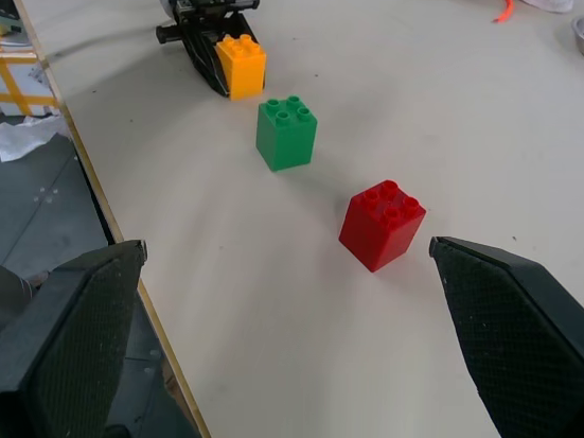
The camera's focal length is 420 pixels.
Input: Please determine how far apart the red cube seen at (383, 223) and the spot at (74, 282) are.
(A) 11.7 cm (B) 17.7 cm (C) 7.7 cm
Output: B
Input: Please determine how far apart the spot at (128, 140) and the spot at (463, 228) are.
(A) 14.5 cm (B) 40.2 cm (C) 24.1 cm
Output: C
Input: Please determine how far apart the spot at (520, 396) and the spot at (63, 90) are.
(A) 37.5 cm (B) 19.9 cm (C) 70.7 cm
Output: A
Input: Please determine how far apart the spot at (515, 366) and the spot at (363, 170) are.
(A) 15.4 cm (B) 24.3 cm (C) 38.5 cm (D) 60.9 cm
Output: B
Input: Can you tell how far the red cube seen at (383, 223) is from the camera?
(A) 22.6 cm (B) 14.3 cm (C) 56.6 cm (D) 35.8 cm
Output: A
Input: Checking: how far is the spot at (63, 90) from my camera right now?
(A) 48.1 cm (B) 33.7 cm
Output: B
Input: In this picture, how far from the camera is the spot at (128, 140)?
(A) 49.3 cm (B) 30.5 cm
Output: B
